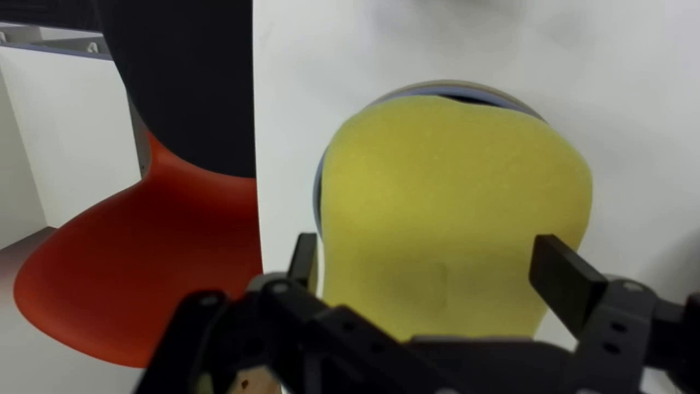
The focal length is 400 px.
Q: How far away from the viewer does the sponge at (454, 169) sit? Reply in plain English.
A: The estimated depth of the sponge at (454, 169) from the camera is 6.9 inches.
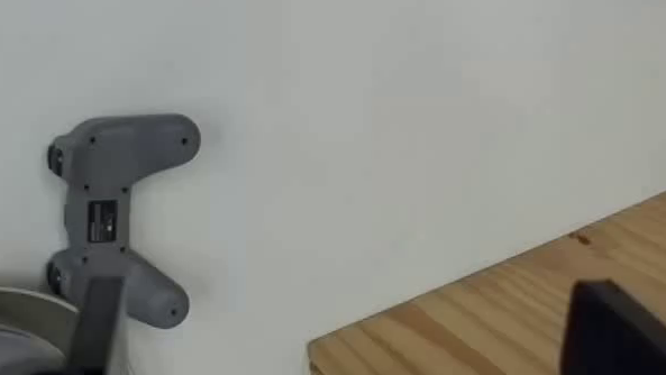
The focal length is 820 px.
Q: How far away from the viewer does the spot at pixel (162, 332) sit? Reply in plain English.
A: The estimated depth of the spot at pixel (162, 332) from the camera is 23.9 inches.
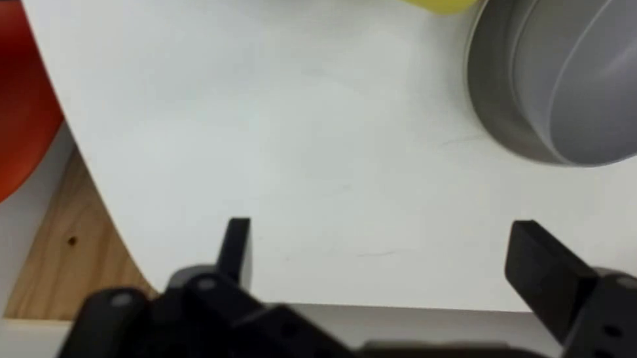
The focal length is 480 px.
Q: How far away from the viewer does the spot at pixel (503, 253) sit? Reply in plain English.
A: The estimated depth of the spot at pixel (503, 253) from the camera is 22.4 inches.
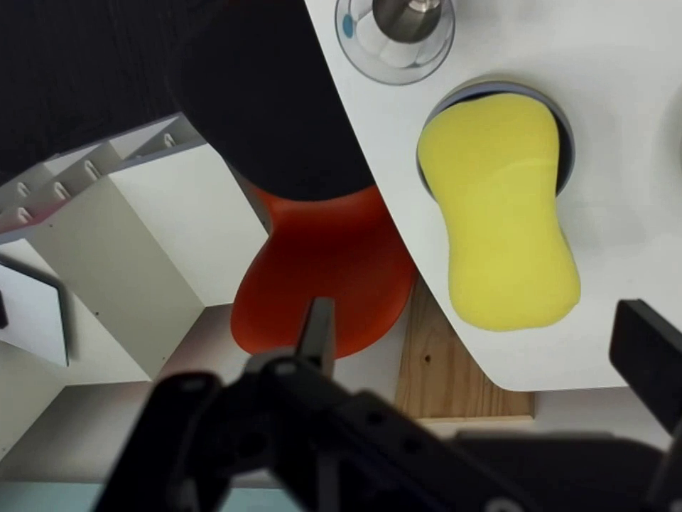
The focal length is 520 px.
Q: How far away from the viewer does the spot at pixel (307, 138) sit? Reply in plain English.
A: The estimated depth of the spot at pixel (307, 138) from the camera is 39.5 inches.
